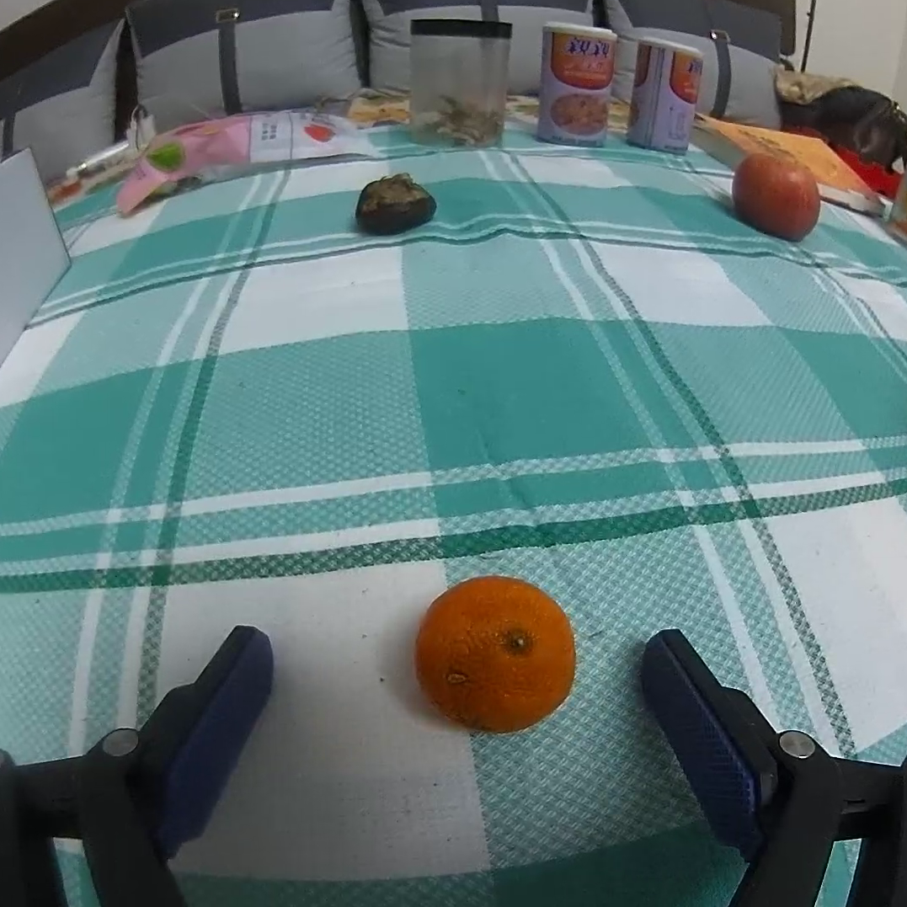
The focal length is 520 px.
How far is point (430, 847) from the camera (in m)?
0.09
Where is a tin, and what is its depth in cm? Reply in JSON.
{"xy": [668, 77], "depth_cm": 32.6}
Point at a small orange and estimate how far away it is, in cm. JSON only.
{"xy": [494, 658], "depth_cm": 9.5}
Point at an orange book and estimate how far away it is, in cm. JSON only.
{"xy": [728, 141], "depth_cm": 38.2}
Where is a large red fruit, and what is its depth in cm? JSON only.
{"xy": [776, 194], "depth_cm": 25.3}
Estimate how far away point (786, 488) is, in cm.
14.4
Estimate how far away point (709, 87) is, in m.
0.88
